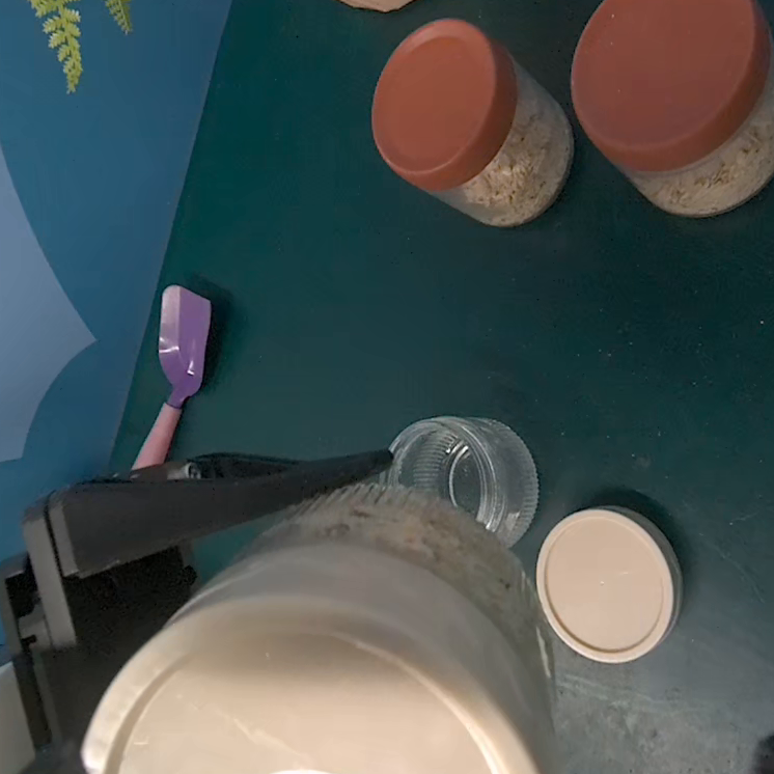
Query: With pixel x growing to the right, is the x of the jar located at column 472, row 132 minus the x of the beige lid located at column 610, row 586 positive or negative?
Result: negative
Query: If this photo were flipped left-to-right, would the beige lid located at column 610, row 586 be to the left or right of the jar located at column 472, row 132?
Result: left
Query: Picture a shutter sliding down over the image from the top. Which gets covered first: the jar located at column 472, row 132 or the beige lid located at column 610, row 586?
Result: the jar
